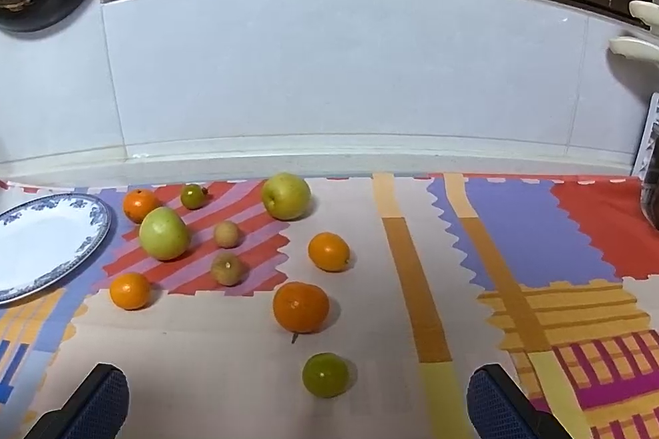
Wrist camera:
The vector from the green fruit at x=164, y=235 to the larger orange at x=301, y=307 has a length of 6 inches.
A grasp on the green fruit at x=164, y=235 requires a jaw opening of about 2 inches.
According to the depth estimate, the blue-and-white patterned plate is 17 inches from the camera.
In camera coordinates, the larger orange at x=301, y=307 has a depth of 11 inches.
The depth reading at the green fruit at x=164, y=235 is 14 inches.
